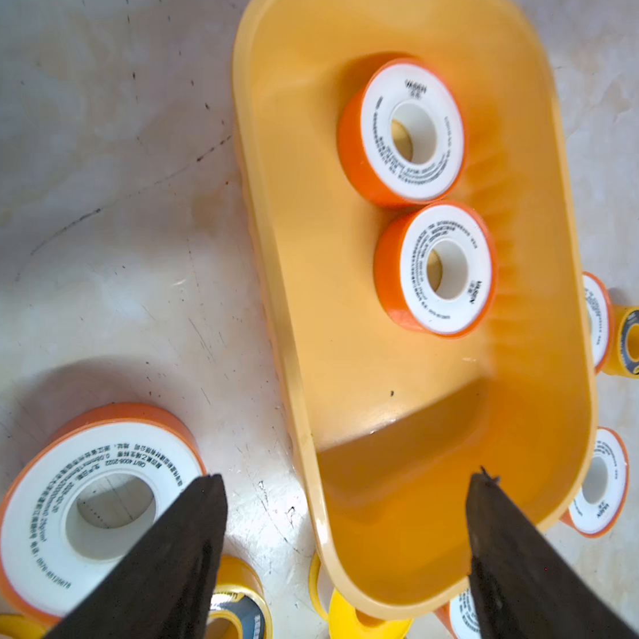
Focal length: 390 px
[INFO] gap fingertips the orange-white tape roll @ column 457, row 289: 14.9 centimeters.
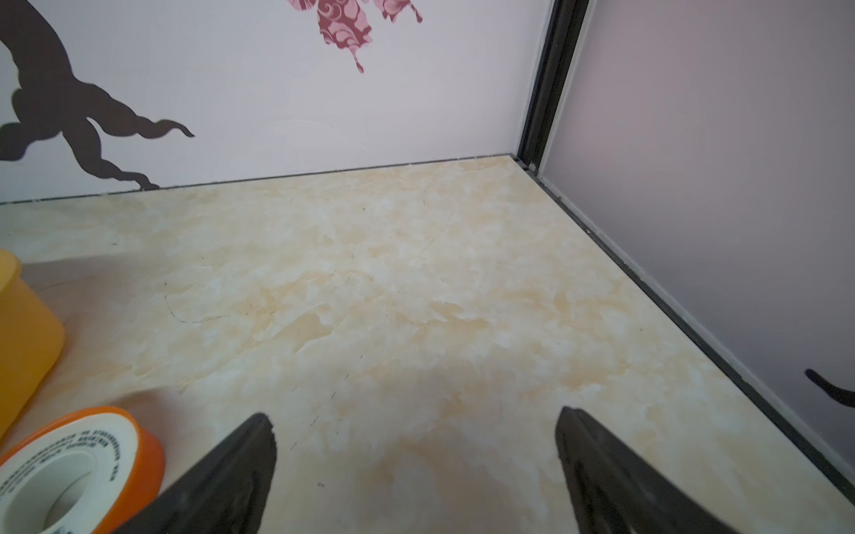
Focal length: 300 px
[INFO] gap fingertips the orange-and-white roll: 20.9 centimeters.
